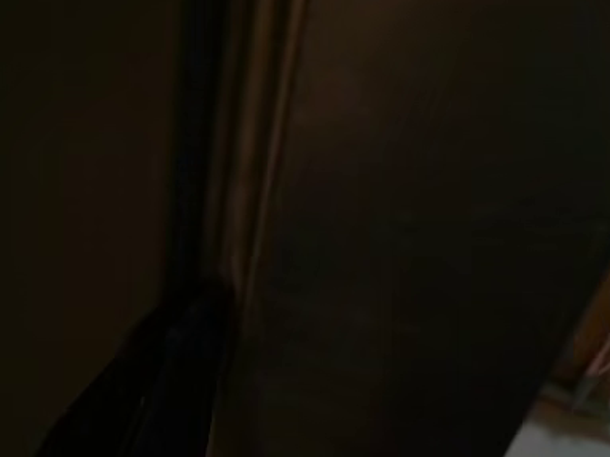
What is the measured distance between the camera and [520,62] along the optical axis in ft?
0.245

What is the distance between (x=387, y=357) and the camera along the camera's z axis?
10.0 centimetres

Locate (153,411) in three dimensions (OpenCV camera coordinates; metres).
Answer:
(-0.017, 0.021, 0.075)

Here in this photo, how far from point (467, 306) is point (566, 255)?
1.6cm

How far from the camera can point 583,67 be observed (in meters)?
0.074

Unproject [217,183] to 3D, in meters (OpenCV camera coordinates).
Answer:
(-0.013, -0.007, 0.097)

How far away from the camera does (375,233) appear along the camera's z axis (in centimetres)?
8.9

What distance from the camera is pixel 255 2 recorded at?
0.263ft

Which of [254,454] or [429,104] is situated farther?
[254,454]

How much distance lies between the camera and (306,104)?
0.081m

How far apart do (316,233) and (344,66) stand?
2.4cm

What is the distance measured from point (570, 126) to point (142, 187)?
6.4cm

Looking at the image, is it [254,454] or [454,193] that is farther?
[254,454]

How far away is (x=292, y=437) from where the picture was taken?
11.1 centimetres

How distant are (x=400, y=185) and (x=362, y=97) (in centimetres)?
1.3

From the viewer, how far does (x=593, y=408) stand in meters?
0.864

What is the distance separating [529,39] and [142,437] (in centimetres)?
6.4

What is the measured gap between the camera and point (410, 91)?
0.257 ft

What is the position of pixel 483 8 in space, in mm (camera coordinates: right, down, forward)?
(21, -26, 73)

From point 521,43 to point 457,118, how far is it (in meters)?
0.012
